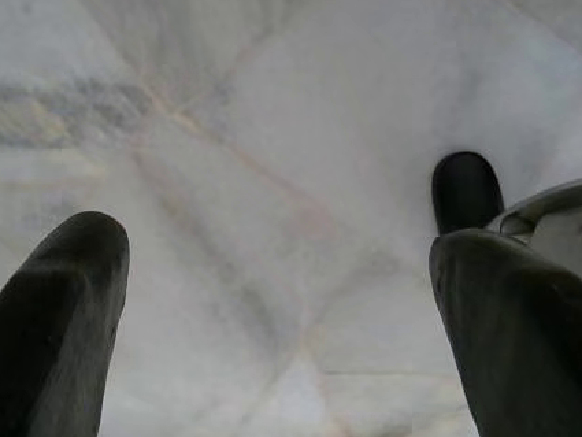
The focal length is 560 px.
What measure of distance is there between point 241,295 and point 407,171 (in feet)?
0.77

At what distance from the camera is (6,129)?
657 millimetres

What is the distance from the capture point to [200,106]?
0.64 meters

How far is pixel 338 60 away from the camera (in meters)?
0.62

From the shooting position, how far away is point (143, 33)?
630 millimetres

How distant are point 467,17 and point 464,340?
1.915 feet

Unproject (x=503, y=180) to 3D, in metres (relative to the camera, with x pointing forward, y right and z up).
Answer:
(0.621, 0.228, 0.042)

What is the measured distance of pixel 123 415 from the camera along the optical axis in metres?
0.69

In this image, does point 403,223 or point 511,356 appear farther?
point 403,223

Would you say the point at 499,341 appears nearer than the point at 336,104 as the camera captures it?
Yes

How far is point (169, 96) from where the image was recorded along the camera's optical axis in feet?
2.09

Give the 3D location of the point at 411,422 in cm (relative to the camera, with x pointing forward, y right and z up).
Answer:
(66.4, 13.9, -23.7)

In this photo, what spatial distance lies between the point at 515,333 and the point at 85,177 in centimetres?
64.6

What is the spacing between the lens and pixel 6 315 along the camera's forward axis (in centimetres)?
6.5

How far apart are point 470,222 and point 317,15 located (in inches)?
10.87

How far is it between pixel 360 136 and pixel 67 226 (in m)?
0.55

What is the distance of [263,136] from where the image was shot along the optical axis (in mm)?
634

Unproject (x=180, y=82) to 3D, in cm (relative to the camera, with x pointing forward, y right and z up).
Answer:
(63.3, -12.8, 15.6)

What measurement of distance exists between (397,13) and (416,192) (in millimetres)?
195

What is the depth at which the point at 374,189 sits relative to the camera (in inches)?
24.89

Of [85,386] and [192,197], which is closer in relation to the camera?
[85,386]
